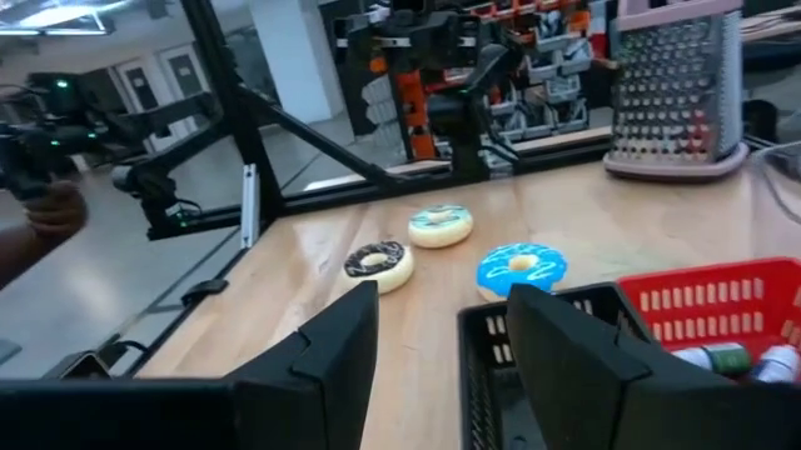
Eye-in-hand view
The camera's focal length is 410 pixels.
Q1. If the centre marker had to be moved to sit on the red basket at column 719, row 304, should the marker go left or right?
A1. right

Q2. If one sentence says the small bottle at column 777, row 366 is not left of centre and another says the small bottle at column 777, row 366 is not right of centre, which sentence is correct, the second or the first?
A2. the first

